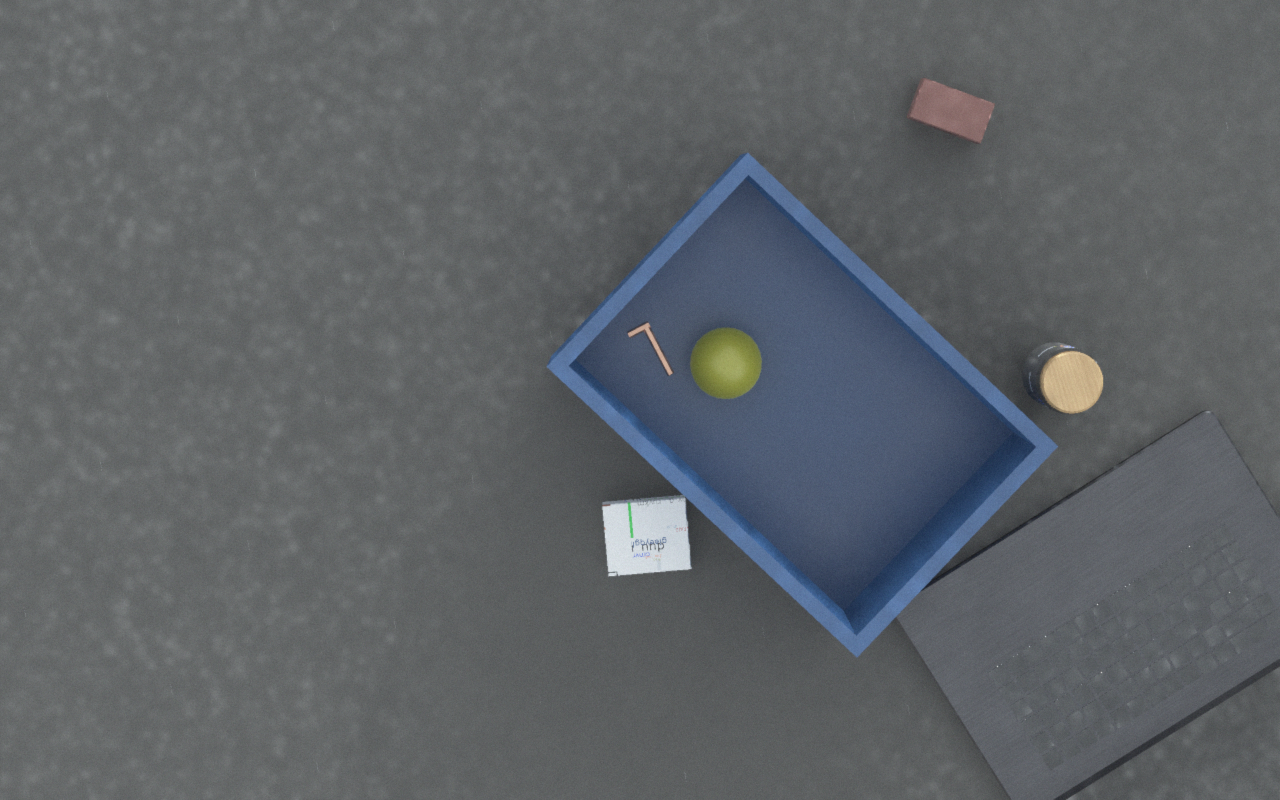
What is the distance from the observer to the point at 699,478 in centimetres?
292.9

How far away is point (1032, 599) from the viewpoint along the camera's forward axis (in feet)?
9.733

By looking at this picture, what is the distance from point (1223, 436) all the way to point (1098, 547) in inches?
6.17

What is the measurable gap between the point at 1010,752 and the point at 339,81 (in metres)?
0.894

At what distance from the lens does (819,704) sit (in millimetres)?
2985

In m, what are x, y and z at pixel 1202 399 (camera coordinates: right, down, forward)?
(0.530, 0.000, 2.967)

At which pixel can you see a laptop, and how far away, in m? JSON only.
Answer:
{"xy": [1122, 634], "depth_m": 2.969}

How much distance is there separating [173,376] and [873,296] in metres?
0.662

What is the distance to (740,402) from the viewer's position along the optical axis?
2.962 metres

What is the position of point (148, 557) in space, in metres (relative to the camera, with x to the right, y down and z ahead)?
(-0.464, 0.149, 2.972)

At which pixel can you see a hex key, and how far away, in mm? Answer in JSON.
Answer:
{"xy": [654, 345], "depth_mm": 2951}

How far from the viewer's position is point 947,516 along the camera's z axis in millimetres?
2903

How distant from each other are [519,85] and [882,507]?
1.717 ft

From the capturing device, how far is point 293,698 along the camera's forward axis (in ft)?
9.784

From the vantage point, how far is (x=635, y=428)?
2.799 metres

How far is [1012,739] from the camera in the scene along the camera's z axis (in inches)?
117.15
